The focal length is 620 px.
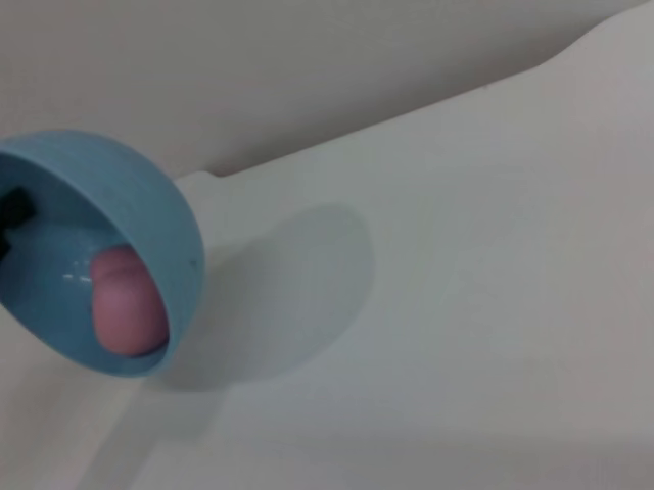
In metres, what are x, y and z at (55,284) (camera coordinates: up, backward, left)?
(-0.025, -0.404, 0.180)

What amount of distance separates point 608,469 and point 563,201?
14.3 centimetres

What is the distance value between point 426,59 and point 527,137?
0.396 feet

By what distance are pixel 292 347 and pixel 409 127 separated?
186mm

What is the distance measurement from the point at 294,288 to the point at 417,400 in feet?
0.451

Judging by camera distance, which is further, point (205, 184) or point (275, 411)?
point (205, 184)

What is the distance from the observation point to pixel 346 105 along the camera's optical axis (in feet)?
1.687

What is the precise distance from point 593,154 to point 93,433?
0.397 m

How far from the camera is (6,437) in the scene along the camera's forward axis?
1.785ft

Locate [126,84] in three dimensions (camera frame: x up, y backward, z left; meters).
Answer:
(0.140, -0.536, 0.178)

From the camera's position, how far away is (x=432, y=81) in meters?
0.480

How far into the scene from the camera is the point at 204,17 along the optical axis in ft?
1.533

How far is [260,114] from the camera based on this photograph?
0.540 m

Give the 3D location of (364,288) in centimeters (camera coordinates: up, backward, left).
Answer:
(-2.6, -38.7, -1.9)

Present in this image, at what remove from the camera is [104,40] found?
49.9cm

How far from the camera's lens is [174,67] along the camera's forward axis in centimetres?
51.2

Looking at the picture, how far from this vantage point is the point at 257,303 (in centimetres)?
44.1

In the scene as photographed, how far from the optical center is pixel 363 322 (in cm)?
37.0

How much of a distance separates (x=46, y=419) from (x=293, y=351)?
262 millimetres

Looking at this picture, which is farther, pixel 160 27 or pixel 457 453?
pixel 160 27
